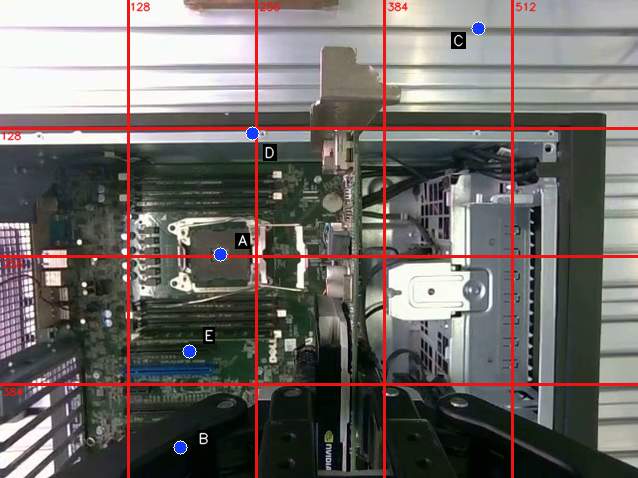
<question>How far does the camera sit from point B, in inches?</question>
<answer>approx. 3.2 inches</answer>
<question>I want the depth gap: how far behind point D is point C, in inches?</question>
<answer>approx. 6.8 inches</answer>
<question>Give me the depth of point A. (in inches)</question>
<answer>approx. 15.5 inches</answer>
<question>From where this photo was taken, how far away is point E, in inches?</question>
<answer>approx. 15.5 inches</answer>
